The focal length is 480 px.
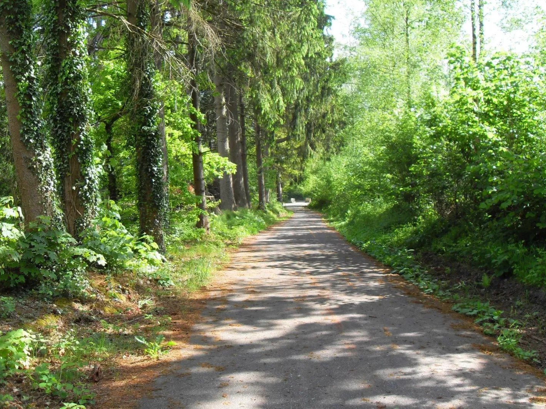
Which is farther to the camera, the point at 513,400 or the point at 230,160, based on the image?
the point at 230,160

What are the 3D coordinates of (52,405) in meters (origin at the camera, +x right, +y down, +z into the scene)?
(-1.96, 1.80, 4.36)

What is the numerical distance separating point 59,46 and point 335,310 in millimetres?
6675

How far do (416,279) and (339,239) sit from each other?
10.3 meters

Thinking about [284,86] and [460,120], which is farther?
[284,86]

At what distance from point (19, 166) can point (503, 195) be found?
814 centimetres

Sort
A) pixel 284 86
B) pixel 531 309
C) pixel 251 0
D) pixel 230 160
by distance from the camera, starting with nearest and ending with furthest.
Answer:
pixel 531 309 < pixel 251 0 < pixel 284 86 < pixel 230 160

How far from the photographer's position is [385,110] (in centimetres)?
2886

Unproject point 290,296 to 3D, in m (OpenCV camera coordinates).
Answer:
(0.34, 1.71, 8.97)

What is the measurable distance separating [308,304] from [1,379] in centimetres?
499

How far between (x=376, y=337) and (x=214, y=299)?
3.62 m

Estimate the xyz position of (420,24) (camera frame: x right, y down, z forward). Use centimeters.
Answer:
(854, -1044, 2782)

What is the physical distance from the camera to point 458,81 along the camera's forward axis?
36.9 ft

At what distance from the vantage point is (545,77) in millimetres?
10367

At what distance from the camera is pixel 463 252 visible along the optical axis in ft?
35.3

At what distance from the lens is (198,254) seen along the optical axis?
45.5 ft

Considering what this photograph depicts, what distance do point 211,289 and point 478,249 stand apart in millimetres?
5633

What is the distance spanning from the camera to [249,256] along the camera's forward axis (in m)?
15.0

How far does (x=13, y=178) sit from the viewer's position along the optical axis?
455 inches

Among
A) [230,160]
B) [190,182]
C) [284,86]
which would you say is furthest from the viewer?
[230,160]

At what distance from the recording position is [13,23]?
24.9 ft

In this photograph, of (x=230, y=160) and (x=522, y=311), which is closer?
(x=522, y=311)

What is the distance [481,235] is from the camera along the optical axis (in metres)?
11.0
